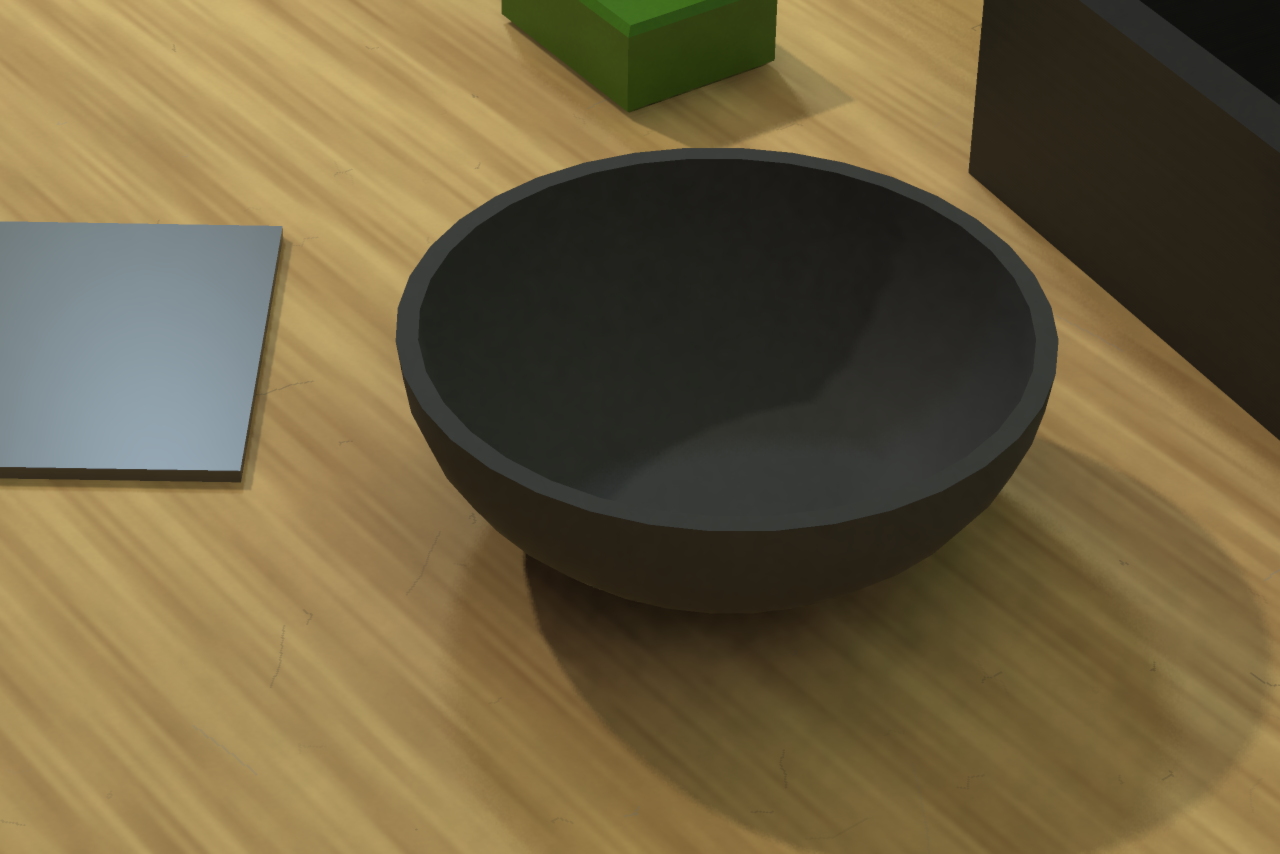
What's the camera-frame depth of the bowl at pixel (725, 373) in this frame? About 472 millimeters.
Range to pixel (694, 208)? About 473 millimeters.
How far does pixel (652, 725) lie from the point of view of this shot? About 418 millimeters.
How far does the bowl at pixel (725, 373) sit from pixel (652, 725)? About 71 millimeters.
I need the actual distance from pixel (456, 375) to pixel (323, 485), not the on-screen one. About 26 millimeters.
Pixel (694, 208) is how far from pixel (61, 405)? About 95 millimeters.
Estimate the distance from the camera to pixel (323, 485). About 457 millimeters.
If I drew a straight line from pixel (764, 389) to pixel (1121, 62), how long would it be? About 71 millimeters.
